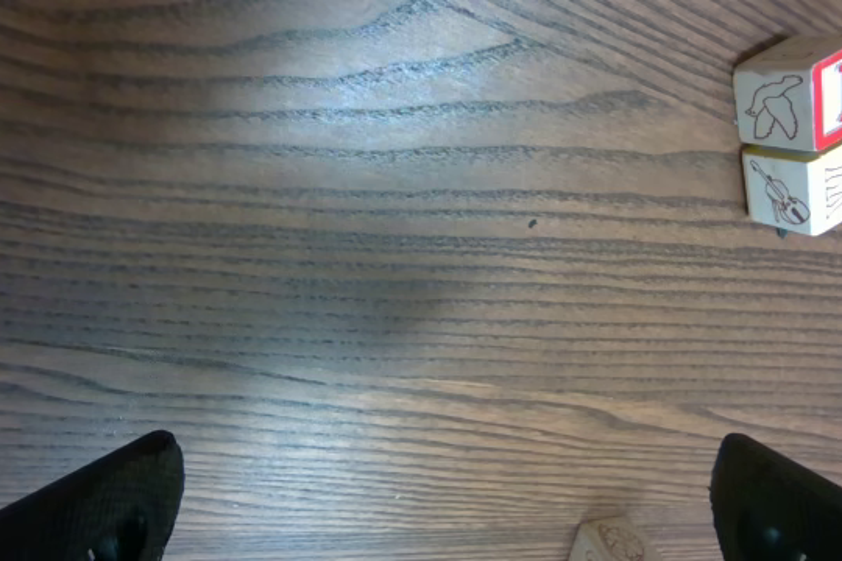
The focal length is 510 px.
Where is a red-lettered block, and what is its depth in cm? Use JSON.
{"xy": [806, 86], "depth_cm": 16.0}
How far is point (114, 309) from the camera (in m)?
0.146
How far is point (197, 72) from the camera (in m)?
0.132
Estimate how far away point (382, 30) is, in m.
0.143
